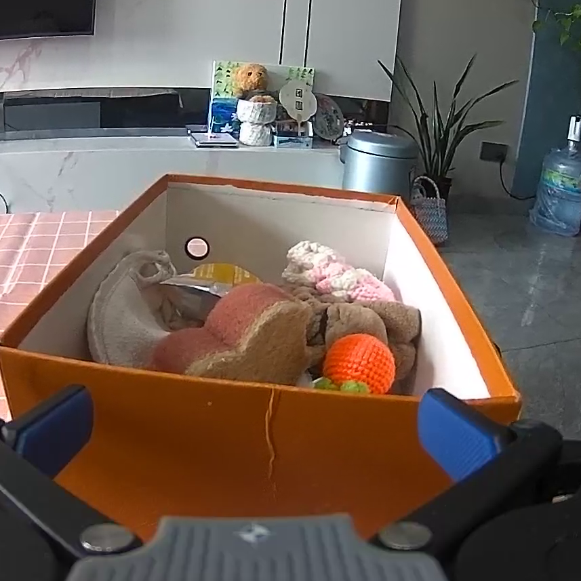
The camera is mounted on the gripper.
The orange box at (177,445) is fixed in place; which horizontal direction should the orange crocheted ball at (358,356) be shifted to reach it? left
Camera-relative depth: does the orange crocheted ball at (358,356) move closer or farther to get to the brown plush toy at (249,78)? farther
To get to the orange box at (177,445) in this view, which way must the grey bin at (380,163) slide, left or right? left
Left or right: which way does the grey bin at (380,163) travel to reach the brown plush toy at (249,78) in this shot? left
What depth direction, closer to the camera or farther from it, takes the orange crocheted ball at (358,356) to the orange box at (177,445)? closer
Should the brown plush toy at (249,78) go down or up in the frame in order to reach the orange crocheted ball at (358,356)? down
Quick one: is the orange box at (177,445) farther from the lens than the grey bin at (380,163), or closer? closer
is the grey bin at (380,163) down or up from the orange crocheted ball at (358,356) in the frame up
